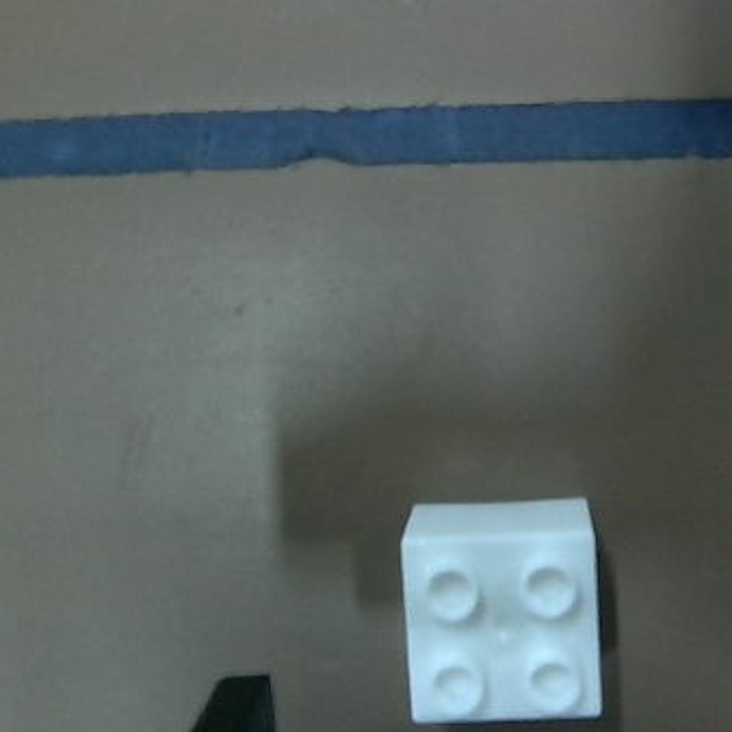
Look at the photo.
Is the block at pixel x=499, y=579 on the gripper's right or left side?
Left
